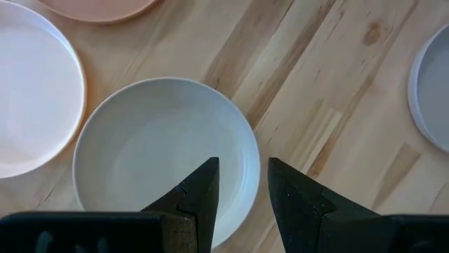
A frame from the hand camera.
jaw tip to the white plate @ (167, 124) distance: 18.3 centimeters
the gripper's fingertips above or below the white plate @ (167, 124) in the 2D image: below
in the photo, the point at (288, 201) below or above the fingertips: below
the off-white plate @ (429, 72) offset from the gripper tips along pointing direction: 21.4 centimeters
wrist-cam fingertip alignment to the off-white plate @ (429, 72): right: 26.3 centimeters, up: 2.3 centimeters
